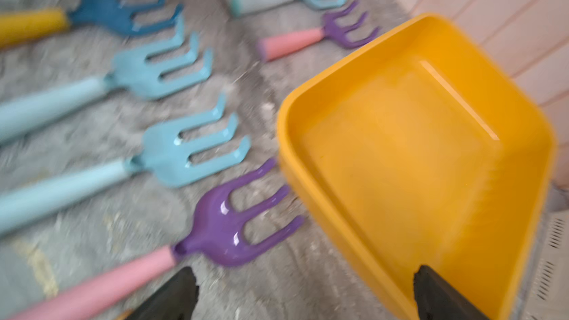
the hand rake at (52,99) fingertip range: 11.7 in
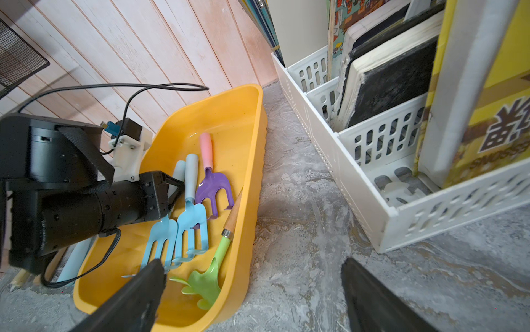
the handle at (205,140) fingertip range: 13.4 in
